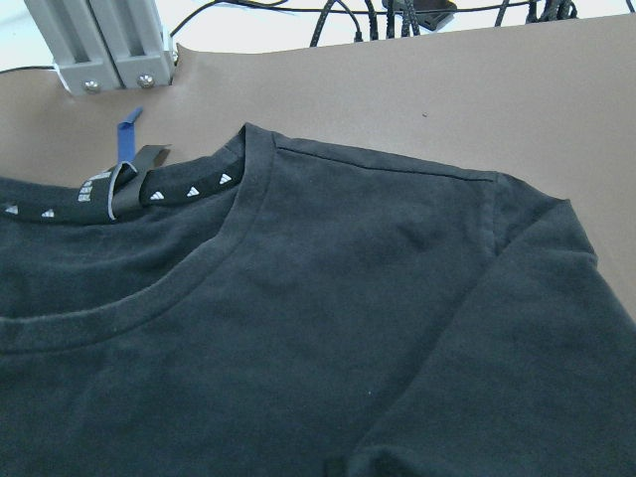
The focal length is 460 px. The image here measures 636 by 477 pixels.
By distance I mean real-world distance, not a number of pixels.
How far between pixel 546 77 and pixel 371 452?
27.5 centimetres

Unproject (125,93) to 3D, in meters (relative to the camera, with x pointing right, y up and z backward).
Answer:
(-0.122, 0.090, -0.290)

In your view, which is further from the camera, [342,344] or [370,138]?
[370,138]

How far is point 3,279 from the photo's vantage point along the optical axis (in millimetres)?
220

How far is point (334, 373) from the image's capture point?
8.01 inches

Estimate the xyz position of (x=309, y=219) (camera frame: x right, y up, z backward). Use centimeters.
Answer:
(-0.5, 1.0, -24.6)

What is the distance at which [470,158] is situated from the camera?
0.277 metres

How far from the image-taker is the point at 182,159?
270 mm

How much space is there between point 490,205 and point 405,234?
51 mm

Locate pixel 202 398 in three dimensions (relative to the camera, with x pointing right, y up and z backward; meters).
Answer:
(-0.050, -0.070, -0.197)

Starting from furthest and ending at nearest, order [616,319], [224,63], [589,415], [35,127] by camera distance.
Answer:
[224,63]
[35,127]
[616,319]
[589,415]

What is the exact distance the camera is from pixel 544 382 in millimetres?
197

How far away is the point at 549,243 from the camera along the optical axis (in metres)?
0.236

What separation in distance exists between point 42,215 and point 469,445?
0.771ft

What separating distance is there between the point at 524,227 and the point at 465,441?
0.120 meters

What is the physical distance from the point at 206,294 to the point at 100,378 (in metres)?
0.057

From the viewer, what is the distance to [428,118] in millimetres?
293

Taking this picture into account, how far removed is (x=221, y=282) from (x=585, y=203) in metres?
0.207

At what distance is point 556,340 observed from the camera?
0.677 ft

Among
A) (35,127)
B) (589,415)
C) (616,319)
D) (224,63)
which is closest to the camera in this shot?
(589,415)

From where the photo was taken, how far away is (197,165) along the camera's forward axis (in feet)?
0.854

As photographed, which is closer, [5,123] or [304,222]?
[304,222]

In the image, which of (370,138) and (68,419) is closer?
(68,419)
